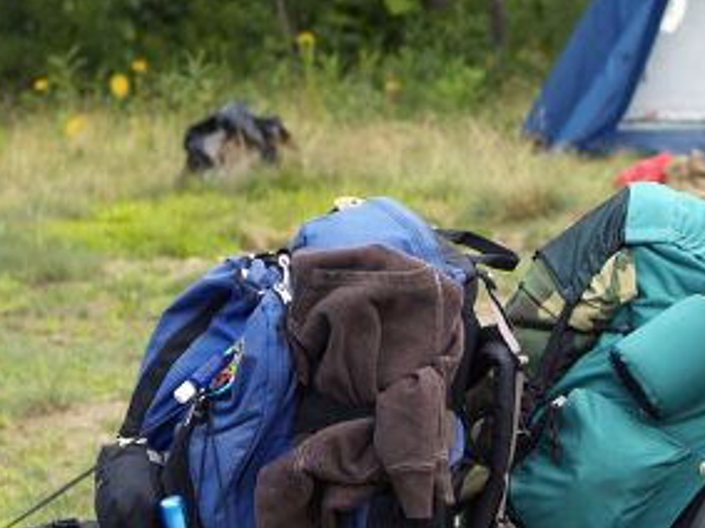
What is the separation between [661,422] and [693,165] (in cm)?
580

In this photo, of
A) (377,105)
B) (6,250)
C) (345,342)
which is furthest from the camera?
(377,105)

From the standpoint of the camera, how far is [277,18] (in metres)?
18.0

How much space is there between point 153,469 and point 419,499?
535 millimetres

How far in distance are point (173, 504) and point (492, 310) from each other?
724 mm

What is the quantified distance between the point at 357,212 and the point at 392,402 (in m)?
0.62

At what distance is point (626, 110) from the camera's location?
41.0 ft

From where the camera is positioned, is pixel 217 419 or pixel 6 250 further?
pixel 6 250

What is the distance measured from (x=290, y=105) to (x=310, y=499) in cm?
1063

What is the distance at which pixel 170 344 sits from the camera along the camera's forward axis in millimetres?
4251

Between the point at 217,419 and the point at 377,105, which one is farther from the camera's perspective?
the point at 377,105

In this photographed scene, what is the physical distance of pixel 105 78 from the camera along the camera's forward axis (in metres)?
17.1

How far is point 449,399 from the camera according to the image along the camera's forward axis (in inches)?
155

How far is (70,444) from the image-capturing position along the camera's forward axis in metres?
6.49

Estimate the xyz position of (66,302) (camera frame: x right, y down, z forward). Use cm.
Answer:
(-114, 15, 886)

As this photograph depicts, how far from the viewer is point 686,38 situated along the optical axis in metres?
12.4

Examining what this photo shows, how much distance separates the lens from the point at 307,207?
10.6m

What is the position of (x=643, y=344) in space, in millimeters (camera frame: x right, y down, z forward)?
(540, 151, 3994)

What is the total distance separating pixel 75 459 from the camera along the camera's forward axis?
20.6 ft

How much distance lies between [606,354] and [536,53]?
1323 centimetres

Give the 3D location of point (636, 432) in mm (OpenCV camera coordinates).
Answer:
(528, 314, 4007)

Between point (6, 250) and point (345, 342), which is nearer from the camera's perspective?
point (345, 342)

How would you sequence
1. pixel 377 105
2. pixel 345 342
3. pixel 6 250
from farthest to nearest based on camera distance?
pixel 377 105 > pixel 6 250 > pixel 345 342
